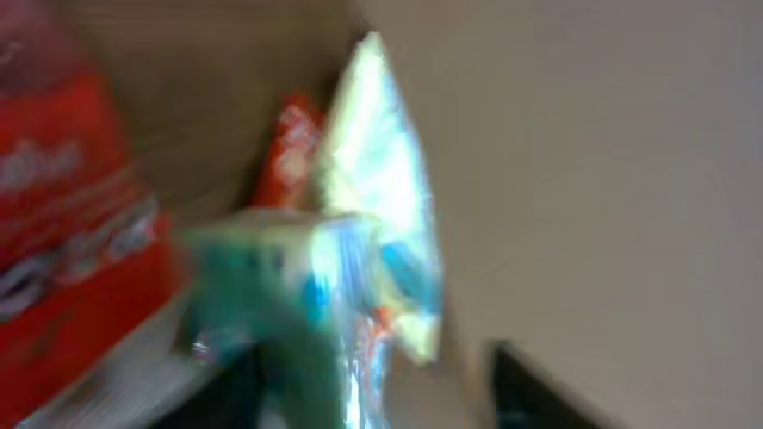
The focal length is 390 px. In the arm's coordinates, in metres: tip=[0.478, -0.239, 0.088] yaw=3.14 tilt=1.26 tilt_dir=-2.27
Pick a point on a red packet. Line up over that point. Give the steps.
Red packet: pixel (279, 191)
Going straight down, the gripper lands at: (143, 357)
Error right in the image ~ 0.049 m
Error up in the image ~ 0.083 m
Image right, in the arm's axes = (cos(yaw), sin(yaw)) = (cos(3.14), sin(3.14)) = (-1.000, 0.002)
Image up, in the arm's axes = (-sin(yaw), cos(yaw)) = (-0.002, -1.000)
Move = error right * image right + error up * image up = 0.049 * (-1.000, 0.002) + 0.083 * (-0.002, -1.000) = (-0.049, -0.083) m
Goal = tip + move = (0.478, -0.239) + (-0.049, -0.083) = (0.429, -0.322) m
Length of the move = sqrt((-0.049)**2 + (-0.083)**2) = 0.096 m
Already lined up (within 0.02 m)? 0.096 >= 0.02, so no
